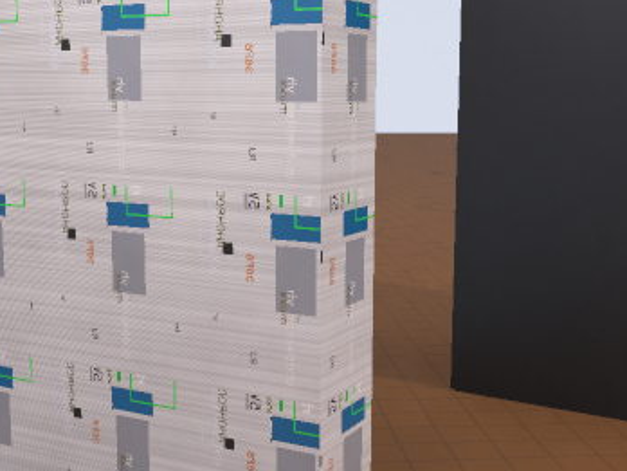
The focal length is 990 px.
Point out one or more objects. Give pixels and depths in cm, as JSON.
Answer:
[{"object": "box", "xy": [170, 231], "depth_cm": 42.2}]

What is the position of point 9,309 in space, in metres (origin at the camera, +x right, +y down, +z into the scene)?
(-0.146, 0.036, 0.473)

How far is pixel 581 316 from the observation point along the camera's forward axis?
0.65 meters

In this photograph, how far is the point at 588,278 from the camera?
0.65 metres

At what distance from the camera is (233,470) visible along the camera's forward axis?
0.42 meters

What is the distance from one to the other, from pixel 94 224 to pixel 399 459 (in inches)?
9.50

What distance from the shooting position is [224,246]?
41.0 centimetres

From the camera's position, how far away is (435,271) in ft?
3.86

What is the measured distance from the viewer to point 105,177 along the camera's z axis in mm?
435

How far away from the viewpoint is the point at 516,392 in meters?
0.68

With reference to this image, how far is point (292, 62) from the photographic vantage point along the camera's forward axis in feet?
1.26

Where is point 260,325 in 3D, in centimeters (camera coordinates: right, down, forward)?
(-2.2, 3.7, 40.6)
